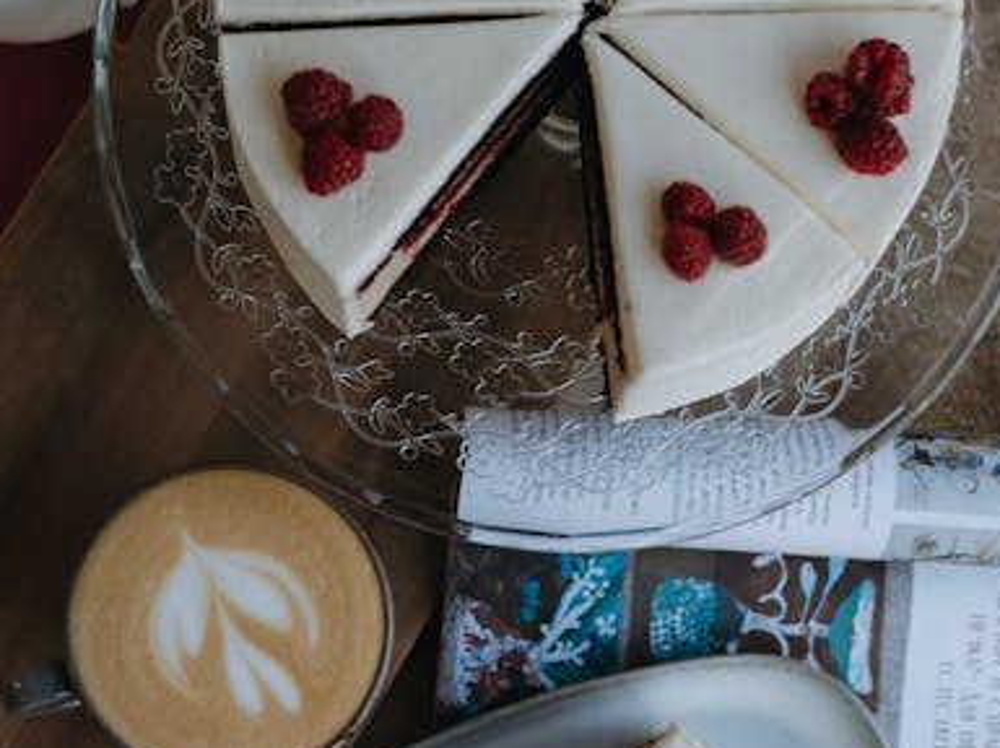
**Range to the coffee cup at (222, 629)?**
Approx. 38 inches

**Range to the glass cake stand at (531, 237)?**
Approx. 38 inches

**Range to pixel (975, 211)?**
Approx. 37 inches

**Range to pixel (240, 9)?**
Approx. 35 inches

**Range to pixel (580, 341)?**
Approx. 37 inches

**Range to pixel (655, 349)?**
Approx. 35 inches

